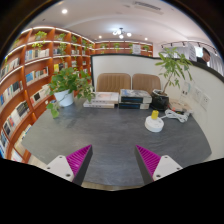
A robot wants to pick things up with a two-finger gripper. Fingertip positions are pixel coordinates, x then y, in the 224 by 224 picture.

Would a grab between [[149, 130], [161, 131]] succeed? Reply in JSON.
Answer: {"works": false, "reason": "finger_hits_object"}

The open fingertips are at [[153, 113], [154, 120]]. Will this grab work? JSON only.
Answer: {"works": true}

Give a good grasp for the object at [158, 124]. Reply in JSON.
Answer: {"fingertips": [[147, 114], [158, 115]]}

